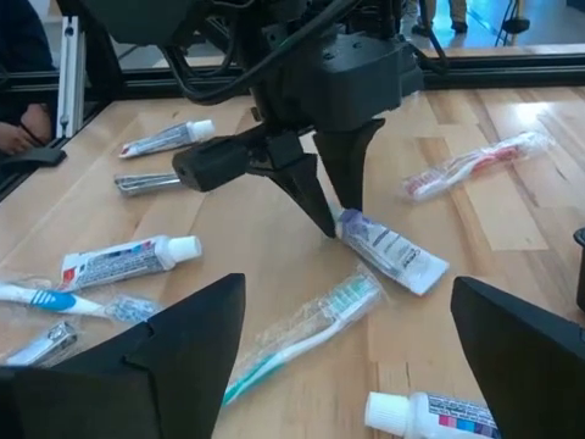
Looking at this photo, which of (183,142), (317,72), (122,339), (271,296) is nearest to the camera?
(122,339)

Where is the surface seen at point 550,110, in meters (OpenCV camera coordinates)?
(0.300, -0.127, 0.440)

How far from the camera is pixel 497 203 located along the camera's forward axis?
31.8 centimetres

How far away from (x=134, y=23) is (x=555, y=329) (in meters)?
0.192

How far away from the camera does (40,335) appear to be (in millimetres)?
241

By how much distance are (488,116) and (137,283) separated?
40.1 centimetres

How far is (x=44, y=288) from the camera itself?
0.934ft

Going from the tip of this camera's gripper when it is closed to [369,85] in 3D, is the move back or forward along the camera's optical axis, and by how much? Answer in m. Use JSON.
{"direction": "forward", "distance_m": 0.095}

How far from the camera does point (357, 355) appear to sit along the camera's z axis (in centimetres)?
22.3

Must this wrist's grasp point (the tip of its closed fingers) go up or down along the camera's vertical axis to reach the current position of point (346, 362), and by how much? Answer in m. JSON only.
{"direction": "down", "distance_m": 0.061}

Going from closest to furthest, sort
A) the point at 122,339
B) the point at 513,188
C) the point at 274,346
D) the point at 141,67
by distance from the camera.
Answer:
the point at 122,339 < the point at 274,346 < the point at 513,188 < the point at 141,67

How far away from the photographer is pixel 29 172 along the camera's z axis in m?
0.426

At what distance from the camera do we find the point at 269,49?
224mm

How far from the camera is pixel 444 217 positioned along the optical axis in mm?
309

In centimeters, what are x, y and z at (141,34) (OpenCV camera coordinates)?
(-6.7, -8.3, 18.2)

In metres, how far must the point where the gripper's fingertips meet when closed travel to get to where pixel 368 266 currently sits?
0.173

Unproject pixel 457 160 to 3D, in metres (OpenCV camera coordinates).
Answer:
(0.144, -0.052, 0.337)

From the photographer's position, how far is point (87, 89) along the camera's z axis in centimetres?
54.4

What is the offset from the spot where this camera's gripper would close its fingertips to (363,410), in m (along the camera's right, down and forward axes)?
(0.018, 0.078, 0.091)

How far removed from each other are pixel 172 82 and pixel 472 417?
1.752 feet

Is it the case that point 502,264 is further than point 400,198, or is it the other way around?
point 400,198

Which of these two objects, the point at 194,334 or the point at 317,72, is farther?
the point at 317,72

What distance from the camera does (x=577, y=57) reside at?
513 mm

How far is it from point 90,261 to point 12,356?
0.074 metres

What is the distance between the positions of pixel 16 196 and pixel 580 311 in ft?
1.543

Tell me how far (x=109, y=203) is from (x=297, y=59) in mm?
239
